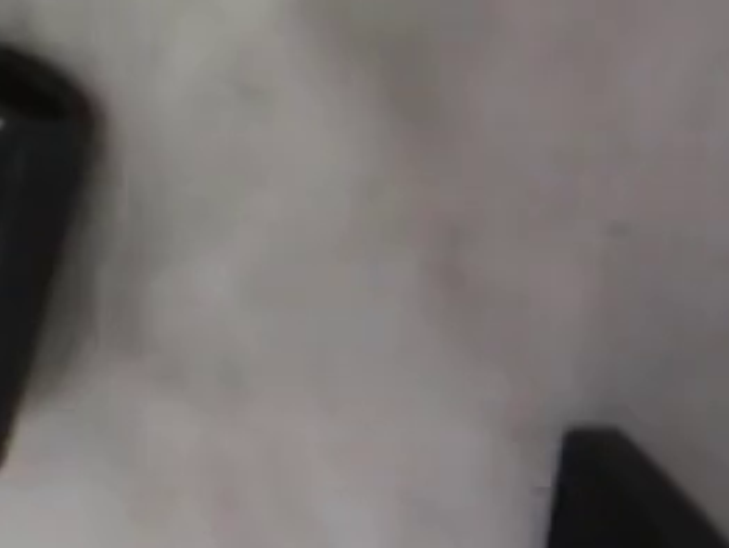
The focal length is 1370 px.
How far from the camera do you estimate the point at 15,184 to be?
0.410ft

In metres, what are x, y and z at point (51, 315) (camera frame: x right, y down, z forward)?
(-0.033, 0.005, 0.145)

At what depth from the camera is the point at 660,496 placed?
0.359ft

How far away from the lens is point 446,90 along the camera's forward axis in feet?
0.413

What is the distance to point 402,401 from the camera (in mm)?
136

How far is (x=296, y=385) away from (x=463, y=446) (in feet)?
0.056

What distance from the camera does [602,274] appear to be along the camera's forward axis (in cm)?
12.7

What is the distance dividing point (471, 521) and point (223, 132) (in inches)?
1.74

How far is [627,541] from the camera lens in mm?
105

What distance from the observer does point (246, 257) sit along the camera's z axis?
136 mm

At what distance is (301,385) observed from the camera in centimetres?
13.8

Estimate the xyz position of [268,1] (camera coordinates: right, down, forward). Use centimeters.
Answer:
(-0.9, -2.6, 12.8)

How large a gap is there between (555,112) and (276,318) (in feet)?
0.113

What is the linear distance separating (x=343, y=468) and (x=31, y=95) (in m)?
0.048

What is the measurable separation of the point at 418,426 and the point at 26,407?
0.142 ft

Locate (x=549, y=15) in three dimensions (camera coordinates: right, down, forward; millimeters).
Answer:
(16, -23, 122)

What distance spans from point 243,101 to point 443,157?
0.066ft

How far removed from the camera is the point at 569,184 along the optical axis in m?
0.125
